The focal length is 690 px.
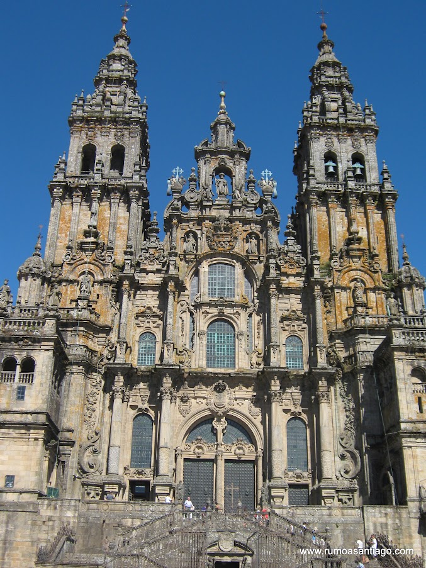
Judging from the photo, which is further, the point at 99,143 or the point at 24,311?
the point at 99,143

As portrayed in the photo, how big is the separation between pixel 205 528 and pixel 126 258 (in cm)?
1599

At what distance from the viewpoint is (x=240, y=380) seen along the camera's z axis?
3544 centimetres

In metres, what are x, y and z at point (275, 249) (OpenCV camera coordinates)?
(3.47, -1.93, 38.25)

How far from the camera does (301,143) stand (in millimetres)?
44969

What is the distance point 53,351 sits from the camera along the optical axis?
1218 inches

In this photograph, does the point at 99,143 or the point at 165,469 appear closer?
the point at 165,469

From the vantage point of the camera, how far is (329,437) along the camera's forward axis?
33438mm

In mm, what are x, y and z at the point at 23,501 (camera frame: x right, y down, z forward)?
(-7808, 8975, 28328)

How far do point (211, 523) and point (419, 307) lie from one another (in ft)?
55.6

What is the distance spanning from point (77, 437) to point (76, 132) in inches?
768

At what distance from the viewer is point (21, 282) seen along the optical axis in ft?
119

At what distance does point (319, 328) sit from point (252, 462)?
765 cm

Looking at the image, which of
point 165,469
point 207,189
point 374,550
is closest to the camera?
point 374,550

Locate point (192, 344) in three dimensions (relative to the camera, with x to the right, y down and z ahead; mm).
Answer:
(-1105, 3214, 36562)

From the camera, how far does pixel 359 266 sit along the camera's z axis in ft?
125

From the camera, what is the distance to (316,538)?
26.0m

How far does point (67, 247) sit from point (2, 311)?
6.66 m

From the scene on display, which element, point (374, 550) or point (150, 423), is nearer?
point (374, 550)

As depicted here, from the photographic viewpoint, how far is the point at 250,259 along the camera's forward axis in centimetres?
3838

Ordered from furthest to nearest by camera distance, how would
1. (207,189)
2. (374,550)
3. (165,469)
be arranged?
(207,189) → (165,469) → (374,550)

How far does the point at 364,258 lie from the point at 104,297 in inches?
571

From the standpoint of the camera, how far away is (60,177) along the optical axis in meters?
40.4
